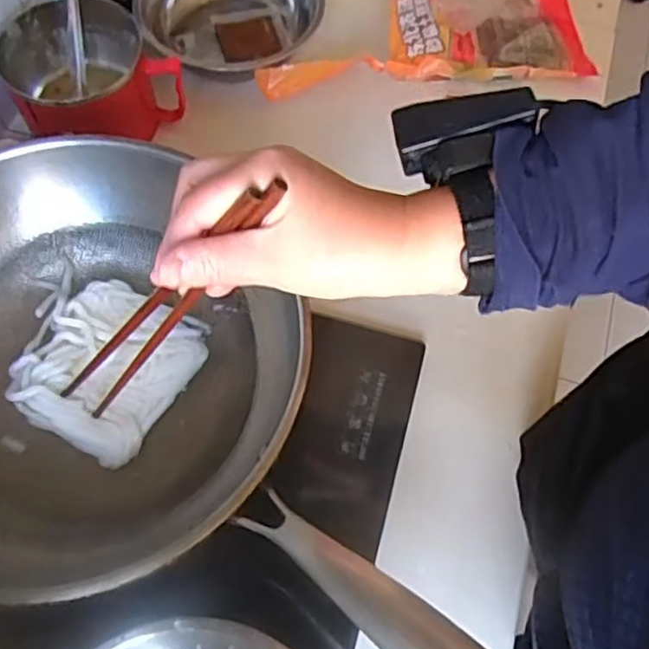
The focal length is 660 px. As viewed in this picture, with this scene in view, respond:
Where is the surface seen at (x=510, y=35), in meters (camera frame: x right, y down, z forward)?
(0.200, -0.310, 0.737)

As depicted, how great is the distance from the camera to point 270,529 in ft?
1.178

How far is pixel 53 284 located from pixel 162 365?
118 millimetres

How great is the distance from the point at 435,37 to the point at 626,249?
1.558 feet

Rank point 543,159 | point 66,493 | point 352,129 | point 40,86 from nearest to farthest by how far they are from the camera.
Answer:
point 543,159
point 66,493
point 40,86
point 352,129

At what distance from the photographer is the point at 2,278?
503 mm

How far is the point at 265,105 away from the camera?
71.5 centimetres

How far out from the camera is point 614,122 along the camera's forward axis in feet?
0.984

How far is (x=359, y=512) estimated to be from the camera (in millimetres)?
755

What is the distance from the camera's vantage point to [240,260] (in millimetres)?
324

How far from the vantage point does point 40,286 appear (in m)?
0.514

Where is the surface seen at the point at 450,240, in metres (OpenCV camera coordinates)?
(0.060, -0.040, 0.321)

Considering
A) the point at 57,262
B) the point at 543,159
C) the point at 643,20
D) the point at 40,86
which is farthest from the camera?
the point at 643,20

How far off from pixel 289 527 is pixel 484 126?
23.0 centimetres

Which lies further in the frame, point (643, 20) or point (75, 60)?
point (643, 20)

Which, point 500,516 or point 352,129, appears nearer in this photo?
point 500,516

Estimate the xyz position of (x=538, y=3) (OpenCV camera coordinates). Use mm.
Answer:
(245, -368, 790)

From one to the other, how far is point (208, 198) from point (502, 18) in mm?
571

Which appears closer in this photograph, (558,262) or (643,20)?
(558,262)

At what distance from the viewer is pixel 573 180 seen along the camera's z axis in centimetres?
30.6

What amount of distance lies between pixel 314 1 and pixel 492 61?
202 mm

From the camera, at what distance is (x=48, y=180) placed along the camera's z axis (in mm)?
488

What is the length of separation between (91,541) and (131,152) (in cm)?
27.1
